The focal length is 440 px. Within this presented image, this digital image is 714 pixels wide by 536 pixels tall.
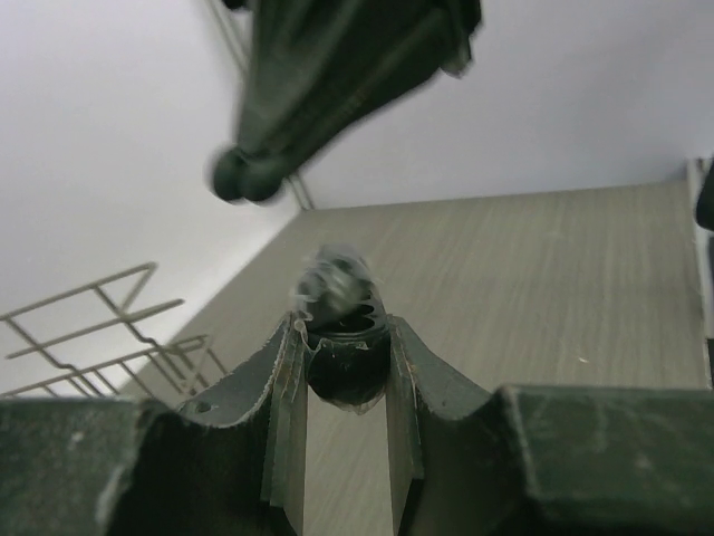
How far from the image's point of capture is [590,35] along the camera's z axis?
1.925 ft

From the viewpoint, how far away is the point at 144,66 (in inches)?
27.82

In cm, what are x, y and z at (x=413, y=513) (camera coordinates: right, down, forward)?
(1.0, 4.3, 7.7)

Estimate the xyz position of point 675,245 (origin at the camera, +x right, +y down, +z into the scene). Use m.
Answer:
(0.372, -0.030, 0.507)

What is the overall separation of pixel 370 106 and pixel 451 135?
0.666 m

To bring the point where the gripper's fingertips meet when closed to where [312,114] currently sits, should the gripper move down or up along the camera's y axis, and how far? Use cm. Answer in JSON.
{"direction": "up", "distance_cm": 6.4}

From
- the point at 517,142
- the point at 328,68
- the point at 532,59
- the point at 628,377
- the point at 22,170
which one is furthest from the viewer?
the point at 517,142

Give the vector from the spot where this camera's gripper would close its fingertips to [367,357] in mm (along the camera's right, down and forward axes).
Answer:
(6, 5, -33)

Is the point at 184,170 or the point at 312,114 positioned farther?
the point at 184,170

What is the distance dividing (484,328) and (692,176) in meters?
0.392

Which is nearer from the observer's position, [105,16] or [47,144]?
[47,144]

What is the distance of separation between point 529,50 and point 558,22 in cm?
4.9

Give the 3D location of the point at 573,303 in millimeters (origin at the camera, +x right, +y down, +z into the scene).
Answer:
(240, 36, 485)

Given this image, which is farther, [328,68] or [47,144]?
[47,144]

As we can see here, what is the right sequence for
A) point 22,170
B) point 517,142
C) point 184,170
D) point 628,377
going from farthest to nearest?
point 184,170
point 517,142
point 22,170
point 628,377

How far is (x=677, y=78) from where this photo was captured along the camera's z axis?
57.6cm

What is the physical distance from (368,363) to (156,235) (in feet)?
2.340

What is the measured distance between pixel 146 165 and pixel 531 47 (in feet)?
2.046

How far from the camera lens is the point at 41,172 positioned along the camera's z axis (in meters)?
0.592

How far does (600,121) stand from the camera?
2.114 feet

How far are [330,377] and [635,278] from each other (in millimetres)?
487

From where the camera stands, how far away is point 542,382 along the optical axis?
41.5 centimetres

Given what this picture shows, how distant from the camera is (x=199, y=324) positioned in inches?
28.74

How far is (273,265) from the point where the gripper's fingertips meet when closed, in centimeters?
68.7

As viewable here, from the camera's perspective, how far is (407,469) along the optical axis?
7.6cm

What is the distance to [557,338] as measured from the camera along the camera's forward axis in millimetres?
452

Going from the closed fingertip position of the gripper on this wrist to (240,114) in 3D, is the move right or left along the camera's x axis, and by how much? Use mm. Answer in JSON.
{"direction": "left", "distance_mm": 31}
